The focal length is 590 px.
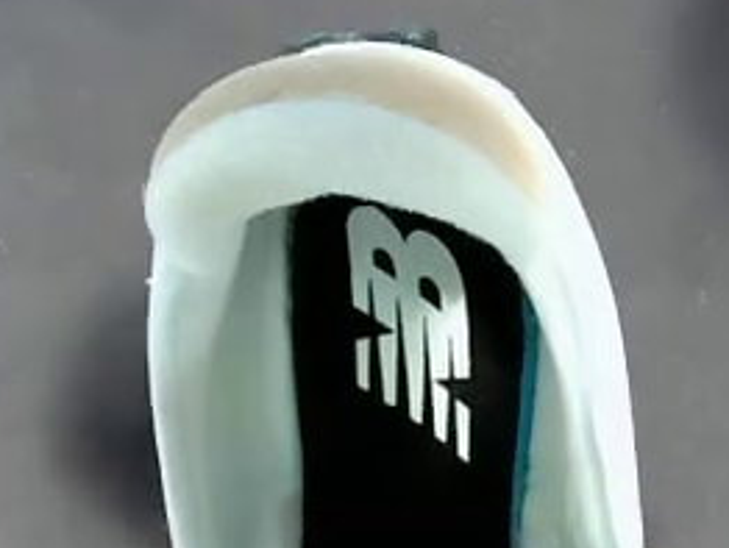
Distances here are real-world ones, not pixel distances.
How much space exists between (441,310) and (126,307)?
0.11m

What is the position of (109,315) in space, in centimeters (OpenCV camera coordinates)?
(-8.6, 1.1, 18.8)

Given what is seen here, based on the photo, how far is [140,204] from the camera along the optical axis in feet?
0.60

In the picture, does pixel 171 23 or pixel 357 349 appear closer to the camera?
pixel 357 349

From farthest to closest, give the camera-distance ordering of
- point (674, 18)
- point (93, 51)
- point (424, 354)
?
point (93, 51), point (674, 18), point (424, 354)

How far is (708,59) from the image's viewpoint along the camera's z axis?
163 mm

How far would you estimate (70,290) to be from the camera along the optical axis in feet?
0.62

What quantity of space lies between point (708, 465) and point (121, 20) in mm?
254

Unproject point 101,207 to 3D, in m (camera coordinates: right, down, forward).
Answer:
(-0.088, -0.026, 0.186)

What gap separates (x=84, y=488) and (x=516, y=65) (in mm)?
207

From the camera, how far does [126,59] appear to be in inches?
7.20

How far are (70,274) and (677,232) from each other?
0.655 ft

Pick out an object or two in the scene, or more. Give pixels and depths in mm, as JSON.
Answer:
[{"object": "black insole", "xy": [402, 407], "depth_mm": 133}]

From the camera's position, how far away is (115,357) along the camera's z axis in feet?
0.62

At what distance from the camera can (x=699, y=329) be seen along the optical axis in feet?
0.55

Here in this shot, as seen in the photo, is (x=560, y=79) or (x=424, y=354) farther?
(x=560, y=79)

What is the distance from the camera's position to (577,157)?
0.555 ft

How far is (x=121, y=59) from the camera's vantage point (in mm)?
183
